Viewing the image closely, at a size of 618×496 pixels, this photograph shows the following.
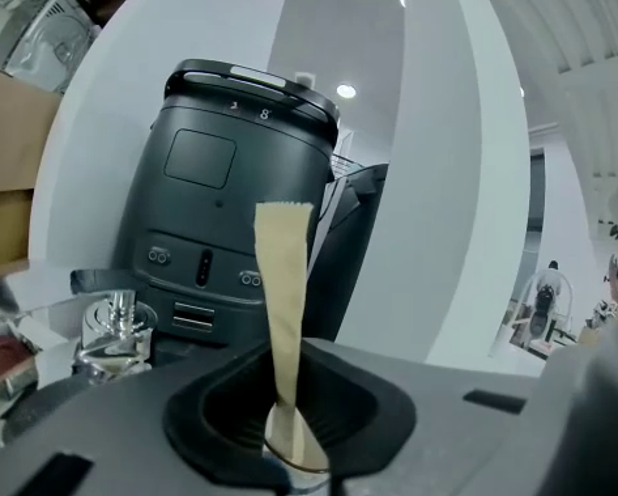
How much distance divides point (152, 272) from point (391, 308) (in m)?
0.521

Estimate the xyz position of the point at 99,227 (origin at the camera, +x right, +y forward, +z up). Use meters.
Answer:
(-0.654, 0.419, 0.067)

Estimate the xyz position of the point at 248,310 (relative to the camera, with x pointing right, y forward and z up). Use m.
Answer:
(-0.150, 0.471, -0.161)

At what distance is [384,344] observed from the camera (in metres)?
0.308

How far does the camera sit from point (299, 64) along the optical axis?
3.736 metres

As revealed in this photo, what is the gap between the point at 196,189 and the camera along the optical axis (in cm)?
39.5

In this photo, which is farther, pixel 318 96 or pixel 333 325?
pixel 333 325

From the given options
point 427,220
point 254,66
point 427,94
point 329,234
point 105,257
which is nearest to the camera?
point 427,220

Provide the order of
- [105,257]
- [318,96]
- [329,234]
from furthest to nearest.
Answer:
[329,234], [105,257], [318,96]

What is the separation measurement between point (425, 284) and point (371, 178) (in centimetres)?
54.0

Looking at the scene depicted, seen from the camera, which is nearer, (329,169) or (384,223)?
(384,223)

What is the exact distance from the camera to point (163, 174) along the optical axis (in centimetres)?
37.0

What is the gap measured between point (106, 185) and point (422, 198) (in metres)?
0.825

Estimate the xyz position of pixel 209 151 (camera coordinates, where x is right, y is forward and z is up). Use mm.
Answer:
(-225, 392, 227)

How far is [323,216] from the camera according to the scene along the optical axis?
99.8 centimetres

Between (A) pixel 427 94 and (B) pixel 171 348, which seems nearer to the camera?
(A) pixel 427 94

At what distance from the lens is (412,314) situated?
0.911 ft

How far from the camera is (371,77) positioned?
369.5 centimetres

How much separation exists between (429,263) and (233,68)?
0.542m

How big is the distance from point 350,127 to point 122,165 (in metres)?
5.831

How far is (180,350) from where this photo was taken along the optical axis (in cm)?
43.0

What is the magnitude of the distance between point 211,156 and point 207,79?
198 mm

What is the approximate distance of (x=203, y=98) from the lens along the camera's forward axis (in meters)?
0.370
